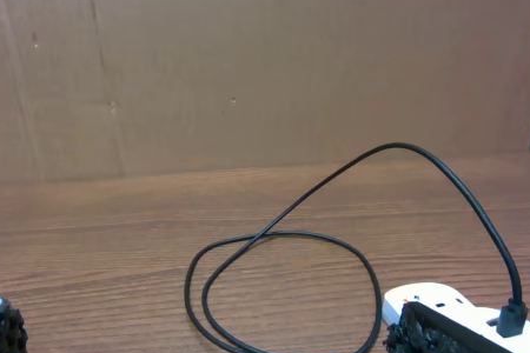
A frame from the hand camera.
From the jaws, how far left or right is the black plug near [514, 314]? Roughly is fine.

right by 18 centimetres

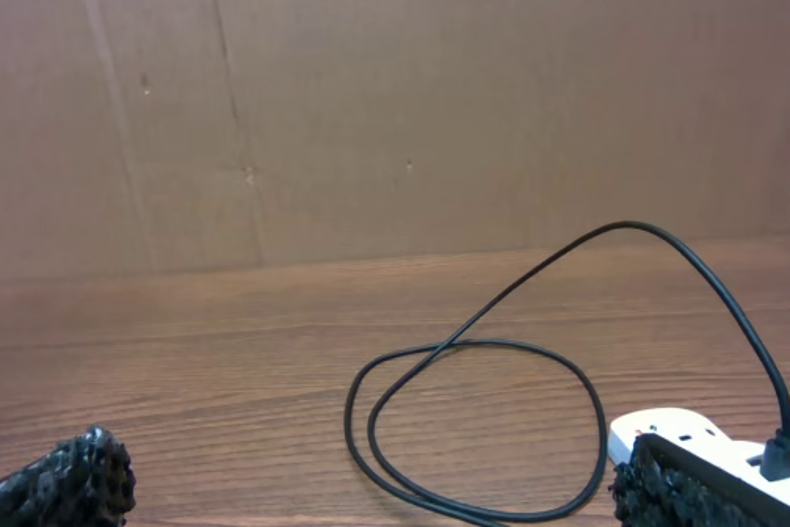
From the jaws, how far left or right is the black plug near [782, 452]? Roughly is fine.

right by 18 centimetres

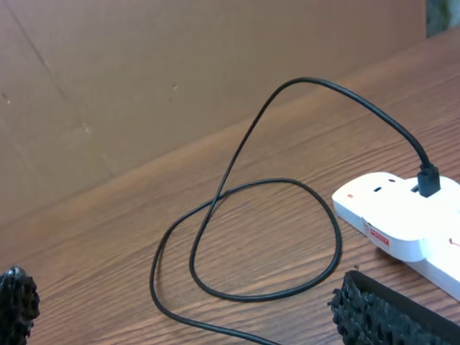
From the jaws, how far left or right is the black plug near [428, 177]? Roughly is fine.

right by 17 centimetres

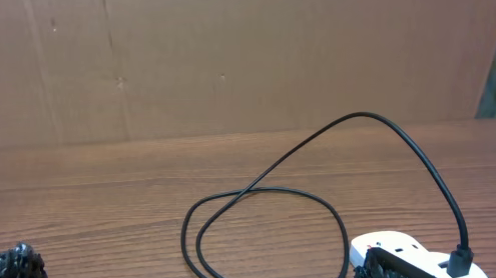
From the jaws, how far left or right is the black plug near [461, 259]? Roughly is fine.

right by 18 centimetres

